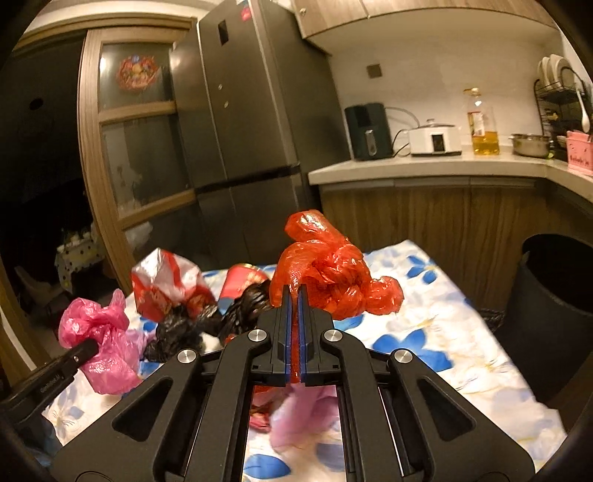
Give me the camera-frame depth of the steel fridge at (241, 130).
~0.853 meters
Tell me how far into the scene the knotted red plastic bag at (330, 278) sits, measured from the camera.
~0.147 meters
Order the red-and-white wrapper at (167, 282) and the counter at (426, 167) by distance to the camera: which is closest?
the red-and-white wrapper
